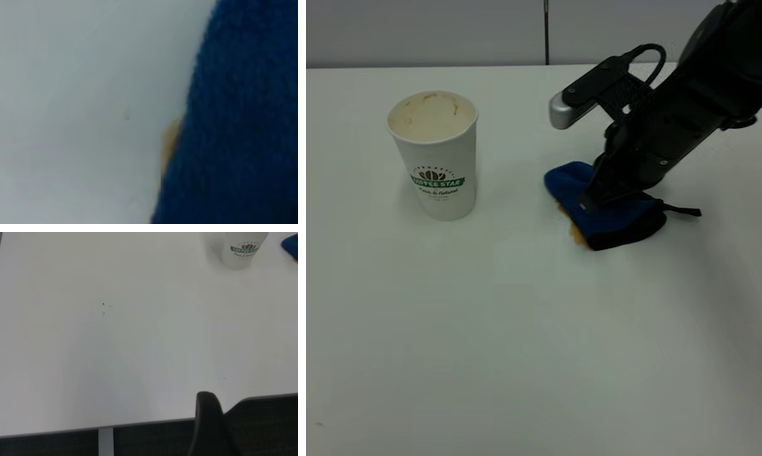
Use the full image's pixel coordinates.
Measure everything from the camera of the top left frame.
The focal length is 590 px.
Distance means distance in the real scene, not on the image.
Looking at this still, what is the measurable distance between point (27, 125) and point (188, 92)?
0.038 metres

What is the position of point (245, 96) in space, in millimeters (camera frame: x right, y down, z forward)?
(22, -4, 140)

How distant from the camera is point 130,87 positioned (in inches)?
5.45

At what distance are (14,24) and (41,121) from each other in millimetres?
24

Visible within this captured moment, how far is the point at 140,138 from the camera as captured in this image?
0.451 feet

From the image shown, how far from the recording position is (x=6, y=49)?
0.450 feet

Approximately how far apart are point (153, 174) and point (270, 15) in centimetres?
4.9

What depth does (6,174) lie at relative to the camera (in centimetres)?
13.5

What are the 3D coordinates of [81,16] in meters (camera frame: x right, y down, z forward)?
(-0.016, -0.023, 0.140)

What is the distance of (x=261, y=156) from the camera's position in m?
0.136

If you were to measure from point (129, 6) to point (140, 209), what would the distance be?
1.89 inches

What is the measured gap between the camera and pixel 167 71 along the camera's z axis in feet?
0.459

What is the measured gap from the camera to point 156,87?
139 mm

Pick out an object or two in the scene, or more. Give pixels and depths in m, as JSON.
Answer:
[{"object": "rag", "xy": [285, 143], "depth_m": 0.136}]

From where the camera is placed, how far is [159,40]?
0.141 metres
